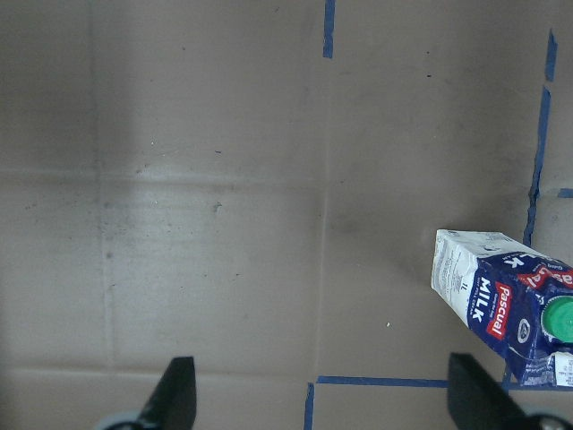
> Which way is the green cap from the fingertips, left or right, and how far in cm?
17.3 cm to the right
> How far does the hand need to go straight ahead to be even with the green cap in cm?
12.5 cm
